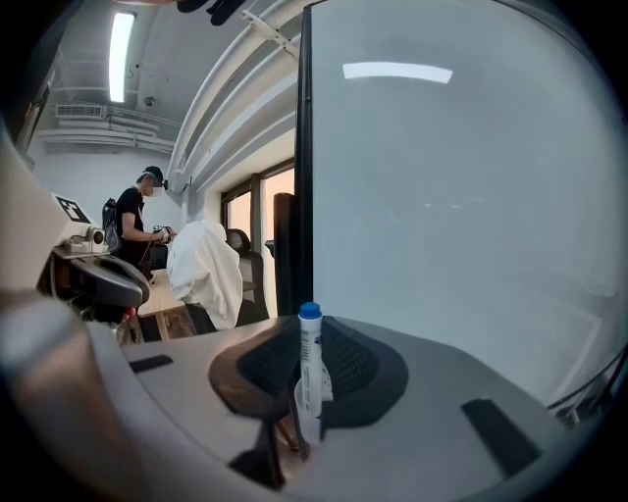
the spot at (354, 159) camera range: 11.7 centimetres.
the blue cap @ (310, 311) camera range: 10.2 centimetres.
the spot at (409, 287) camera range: 10.4 centimetres.
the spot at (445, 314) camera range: 10.6 centimetres.
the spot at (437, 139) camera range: 8.5 centimetres.
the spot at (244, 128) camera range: 101.8 centimetres.
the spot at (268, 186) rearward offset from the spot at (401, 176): 142.6 centimetres.
